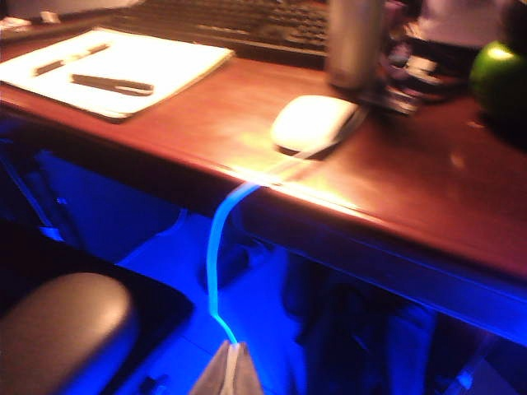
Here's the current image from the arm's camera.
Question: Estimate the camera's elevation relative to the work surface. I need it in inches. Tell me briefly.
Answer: The camera is at 7.9 inches.

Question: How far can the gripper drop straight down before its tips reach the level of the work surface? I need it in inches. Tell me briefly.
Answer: The drop is 4.4 inches.

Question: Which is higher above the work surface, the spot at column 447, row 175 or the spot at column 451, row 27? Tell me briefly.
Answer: It's the spot at column 451, row 27.

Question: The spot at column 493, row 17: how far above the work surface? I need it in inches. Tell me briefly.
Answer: It's 2.3 inches up.

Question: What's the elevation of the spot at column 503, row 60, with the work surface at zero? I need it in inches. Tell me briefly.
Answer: It's 2.4 inches up.

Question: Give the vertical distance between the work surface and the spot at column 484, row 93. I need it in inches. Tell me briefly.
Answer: Its height is 1.1 inches.

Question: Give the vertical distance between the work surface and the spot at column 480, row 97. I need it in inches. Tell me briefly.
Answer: It's 0.9 inches up.

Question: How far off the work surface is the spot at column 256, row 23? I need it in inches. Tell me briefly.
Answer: Its height is 1.0 inches.

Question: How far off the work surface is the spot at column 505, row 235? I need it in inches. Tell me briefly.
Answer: Its height is 0.0 inches.

